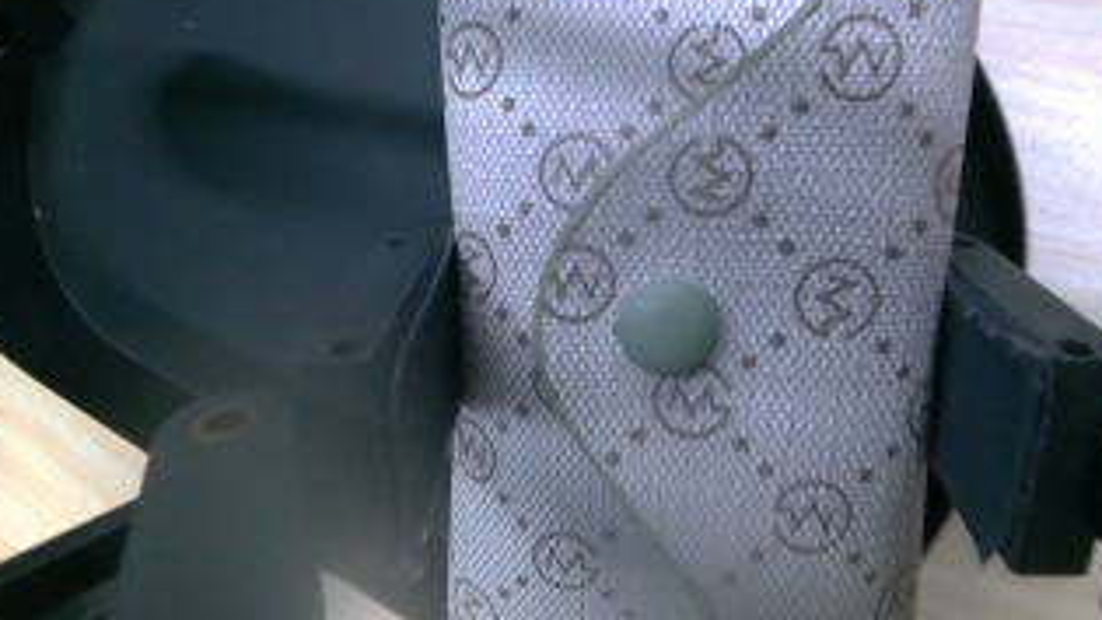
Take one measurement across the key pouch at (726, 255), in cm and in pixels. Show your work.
True span ≈ 4.9 cm
Endpoints: (463, 255), (949, 255)
Span in pixels = 949 - 463 = 486 px
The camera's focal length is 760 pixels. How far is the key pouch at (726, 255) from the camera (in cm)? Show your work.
Distance = focal length × true span / span in pixels = 760 × 4.9 / 486 = 7.7 cm
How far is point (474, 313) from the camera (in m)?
0.082
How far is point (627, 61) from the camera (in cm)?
7.2
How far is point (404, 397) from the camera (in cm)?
7.0
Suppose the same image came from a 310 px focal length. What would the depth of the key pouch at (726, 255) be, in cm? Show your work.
Distance = focal length × true span / span in pixels = 310 × 4.9 / 486 = 3.1 cm
